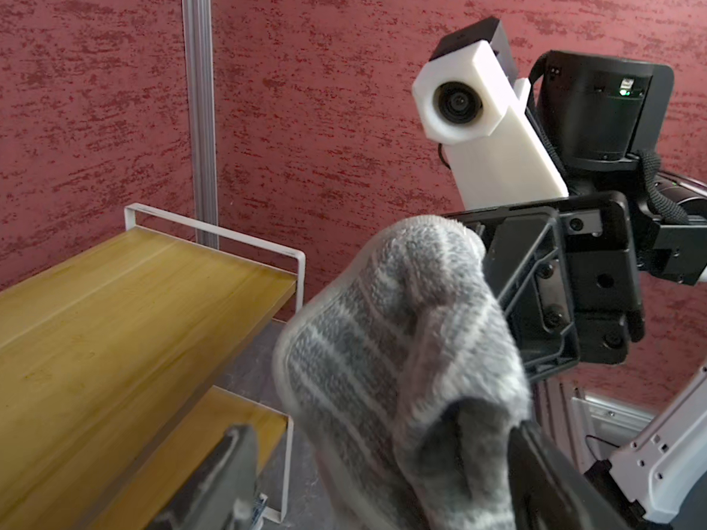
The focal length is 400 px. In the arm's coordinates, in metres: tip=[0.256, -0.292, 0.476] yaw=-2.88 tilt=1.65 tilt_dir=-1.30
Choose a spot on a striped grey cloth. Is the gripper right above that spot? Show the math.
Striped grey cloth: at (377, 414)
Where the gripper would land: below the picture
Error right in the picture ≈ 0.001 m
Error up in the picture ≈ 0.029 m
Picture right, in the arm's axes = (cos(yaw), sin(yaw)) = (cos(-2.88), sin(-2.88)) = (-0.966, -0.259)
Picture up, in the arm's axes = (-sin(yaw), cos(yaw)) = (0.259, -0.966)
Move = error right × picture right + error up × picture up = 0.001 × (-0.966, -0.259) + 0.029 × (0.259, -0.966) = (0.007, -0.028) m
Target = tip + move = (0.256, -0.292) + (0.007, -0.028) = (0.263, -0.320) m
Length of the move = √(0.007² + (-0.028)²) = 0.029 m
Lined up (within 0.02 m)? 0.029 ≥ 0.02, so no
